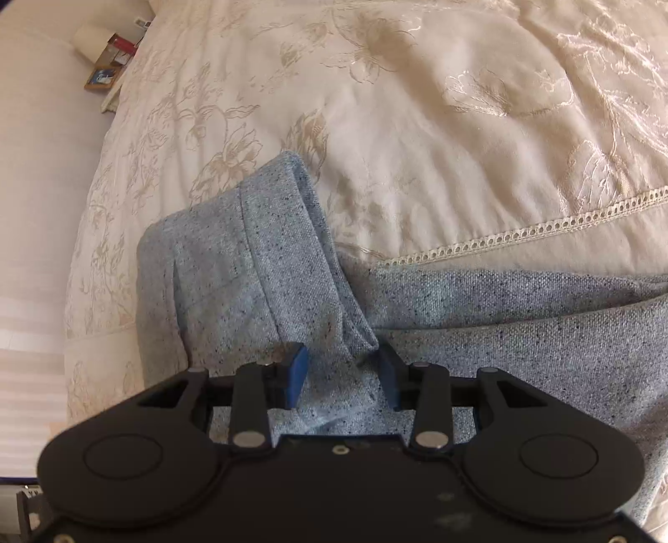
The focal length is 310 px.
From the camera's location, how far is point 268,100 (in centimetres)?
23.0

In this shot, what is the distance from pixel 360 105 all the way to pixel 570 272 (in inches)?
6.30

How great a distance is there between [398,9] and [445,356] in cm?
25.5

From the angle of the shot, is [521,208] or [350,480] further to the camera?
[521,208]

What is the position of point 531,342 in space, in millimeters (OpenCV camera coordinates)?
(69, 26, 94)

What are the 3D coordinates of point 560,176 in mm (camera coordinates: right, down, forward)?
(107, -47, 118)

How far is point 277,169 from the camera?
0.16m

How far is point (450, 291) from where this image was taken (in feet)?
0.41

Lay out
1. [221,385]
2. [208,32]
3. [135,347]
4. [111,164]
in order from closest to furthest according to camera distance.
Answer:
[221,385] → [135,347] → [208,32] → [111,164]

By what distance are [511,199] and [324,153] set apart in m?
0.12

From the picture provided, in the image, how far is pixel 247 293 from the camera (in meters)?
0.15

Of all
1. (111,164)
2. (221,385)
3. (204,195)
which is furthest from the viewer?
(111,164)

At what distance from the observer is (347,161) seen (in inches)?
7.13

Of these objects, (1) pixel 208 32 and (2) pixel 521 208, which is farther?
(1) pixel 208 32

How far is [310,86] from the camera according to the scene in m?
0.21

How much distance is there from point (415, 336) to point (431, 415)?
5.8 centimetres

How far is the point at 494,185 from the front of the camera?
0.14 metres

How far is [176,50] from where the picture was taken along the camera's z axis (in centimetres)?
42.9

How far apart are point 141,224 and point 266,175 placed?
258mm

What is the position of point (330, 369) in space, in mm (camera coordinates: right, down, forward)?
(-5, 42, 128)

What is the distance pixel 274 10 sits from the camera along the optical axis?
0.27 metres

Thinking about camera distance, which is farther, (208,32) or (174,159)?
(208,32)

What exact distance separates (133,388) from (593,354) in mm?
418
